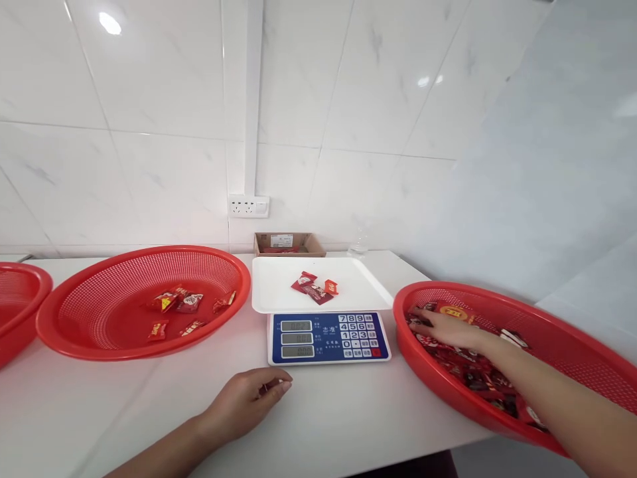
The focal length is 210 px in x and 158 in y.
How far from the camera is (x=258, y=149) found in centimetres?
52.0

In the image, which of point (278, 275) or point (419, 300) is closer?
point (278, 275)

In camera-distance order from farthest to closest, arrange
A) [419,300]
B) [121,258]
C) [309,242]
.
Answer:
[309,242] → [419,300] → [121,258]

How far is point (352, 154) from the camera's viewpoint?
0.617 m

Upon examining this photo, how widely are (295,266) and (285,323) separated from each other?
7.26 inches

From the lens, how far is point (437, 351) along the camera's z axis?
451mm

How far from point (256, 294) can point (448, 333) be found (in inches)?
13.39

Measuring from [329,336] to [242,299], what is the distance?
0.193 meters

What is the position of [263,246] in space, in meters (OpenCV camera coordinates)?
(-0.193, 0.036, 0.710)

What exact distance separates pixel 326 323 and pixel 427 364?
0.541ft

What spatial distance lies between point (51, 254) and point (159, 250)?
1.700 ft

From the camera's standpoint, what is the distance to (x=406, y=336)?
14.96 inches

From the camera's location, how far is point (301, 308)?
0.404 m

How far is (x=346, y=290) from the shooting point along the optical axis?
481 mm

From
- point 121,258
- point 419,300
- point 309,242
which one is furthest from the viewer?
point 309,242

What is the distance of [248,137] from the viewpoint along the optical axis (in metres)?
0.486

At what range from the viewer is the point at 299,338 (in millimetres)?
392

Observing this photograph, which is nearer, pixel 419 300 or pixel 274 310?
pixel 274 310

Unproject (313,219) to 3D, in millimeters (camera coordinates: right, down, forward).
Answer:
(-20, -85, 708)

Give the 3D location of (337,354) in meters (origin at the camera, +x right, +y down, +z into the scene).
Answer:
(0.033, 0.284, 0.398)

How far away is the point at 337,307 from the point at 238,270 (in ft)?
0.754

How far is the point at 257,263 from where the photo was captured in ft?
1.672
